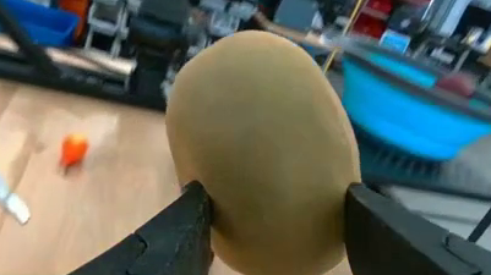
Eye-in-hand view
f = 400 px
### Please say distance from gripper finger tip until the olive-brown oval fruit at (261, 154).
~1.9 cm

